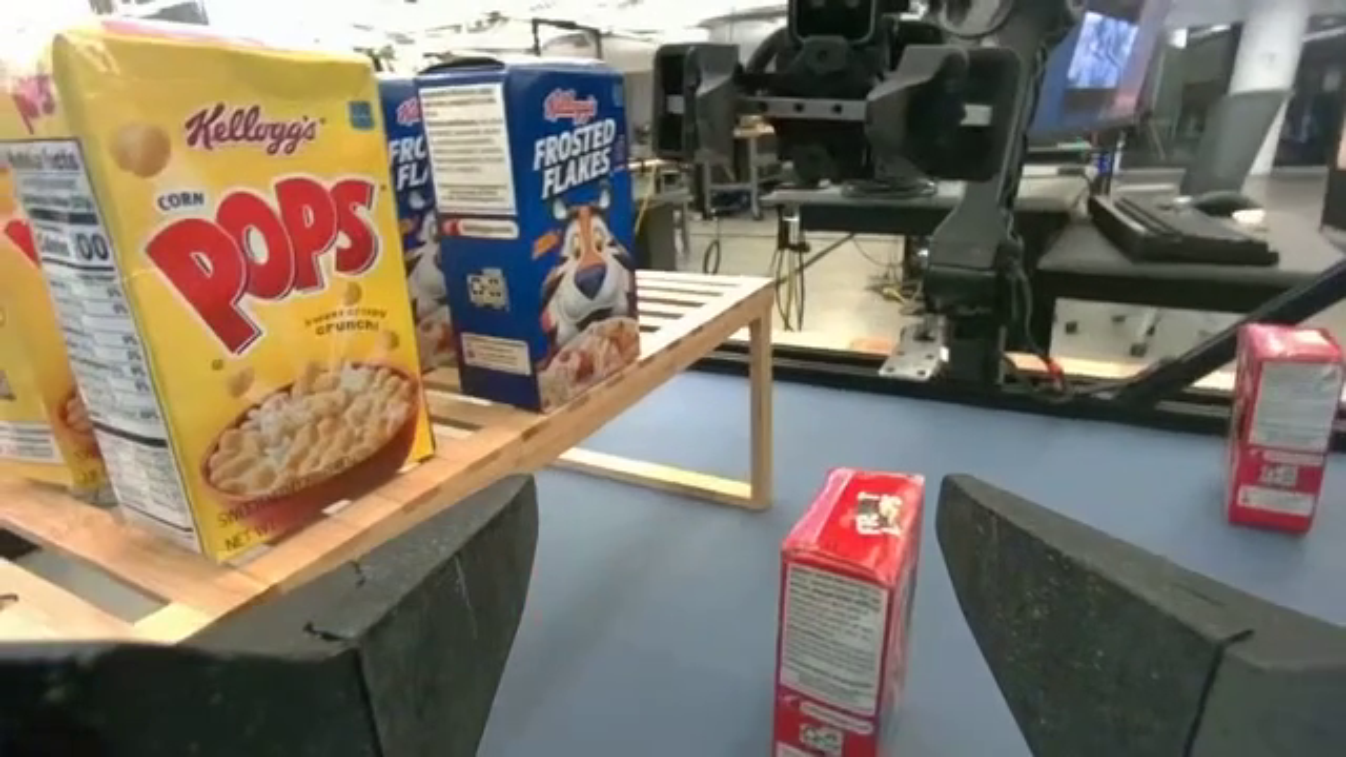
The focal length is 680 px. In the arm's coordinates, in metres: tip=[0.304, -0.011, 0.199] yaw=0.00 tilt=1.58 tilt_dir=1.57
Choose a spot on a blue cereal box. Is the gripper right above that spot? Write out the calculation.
Blue cereal box: at (526, 116)
Spot straight below the gripper: below the picture
Offset right in the picture ≈ -0.060 m
Offset up in the picture ≈ 0.140 m
Picture right, in the arm's axes = (cos(yaw), sin(yaw)) = (cos(0.00), sin(0.00)) = (1.000, 0.000)
Picture up, in the arm's axes = (-sin(yaw), cos(yaw)) = (0.000, 1.000)
Move = offset right × picture right + offset up × picture up = -0.060 × (1.000, 0.000) + 0.140 × (0.000, 1.000) = (-0.060, 0.140) m
New position = tip + move = (0.304, -0.011) + (-0.060, 0.140) = (0.244, 0.129) m
Length of the move = √((-0.060)² + 0.140²) = 0.152 m
Lined up (within 0.02 m)? 0.152 ≥ 0.02, so no
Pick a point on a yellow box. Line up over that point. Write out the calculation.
Yellow box: at (194, 148)
Spot straight below the gripper: below the picture
Offset right in the picture ≈ -0.118 m
Offset up in the picture ≈ 0.061 m
Picture right, in the arm's axes = (cos(yaw), sin(yaw)) = (cos(0.00), sin(0.00)) = (1.000, 0.000)
Picture up, in the arm's axes = (-sin(yaw), cos(yaw)) = (0.000, 1.000)
Move = offset right × picture right + offset up × picture up = -0.118 × (1.000, 0.000) + 0.061 × (0.000, 1.000) = (-0.118, 0.061) m
New position = tip + move = (0.304, -0.011) + (-0.118, 0.061) = (0.186, 0.050) m
Length of the move = √((-0.118)² + 0.061²) = 0.133 m
Lined up to begin with (within 0.02 m)? 0.133 ≥ 0.02, so no
